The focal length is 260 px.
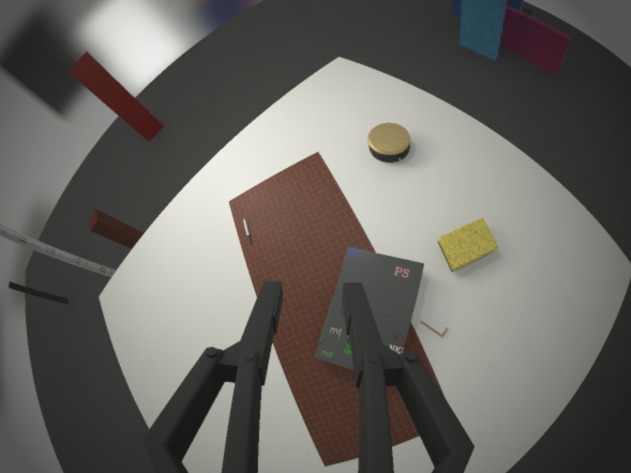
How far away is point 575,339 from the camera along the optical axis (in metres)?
0.270

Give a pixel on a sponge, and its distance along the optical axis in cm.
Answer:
[467,244], 37.1 cm

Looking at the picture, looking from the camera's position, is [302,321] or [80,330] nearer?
[302,321]

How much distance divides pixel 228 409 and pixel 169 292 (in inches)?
11.57

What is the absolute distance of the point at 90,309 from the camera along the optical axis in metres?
1.701

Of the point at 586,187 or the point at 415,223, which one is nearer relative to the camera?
the point at 415,223

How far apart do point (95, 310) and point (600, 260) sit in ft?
9.611

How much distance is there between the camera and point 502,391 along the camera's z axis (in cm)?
29.2

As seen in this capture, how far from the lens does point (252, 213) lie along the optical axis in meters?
0.535

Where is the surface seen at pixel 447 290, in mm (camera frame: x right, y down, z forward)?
(214, 86, 380)

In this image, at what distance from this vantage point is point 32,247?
3.038 feet

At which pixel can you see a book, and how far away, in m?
(385,299), 0.375 m

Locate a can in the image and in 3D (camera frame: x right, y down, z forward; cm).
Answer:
(389, 142), at (14.1, -17.9, 46.3)

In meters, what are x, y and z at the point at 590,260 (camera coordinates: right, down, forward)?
(0.533, 0.042, 0.301)

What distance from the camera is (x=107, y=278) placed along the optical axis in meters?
1.736

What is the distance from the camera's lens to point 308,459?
0.334 meters

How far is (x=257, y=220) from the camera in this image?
1.719ft

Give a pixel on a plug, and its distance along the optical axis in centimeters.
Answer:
[246, 230], 51.5 centimeters

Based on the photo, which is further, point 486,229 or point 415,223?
point 415,223

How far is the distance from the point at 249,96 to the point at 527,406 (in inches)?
94.93

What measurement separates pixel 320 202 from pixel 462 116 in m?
0.382

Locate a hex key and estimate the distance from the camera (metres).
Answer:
(435,331), 0.361 metres
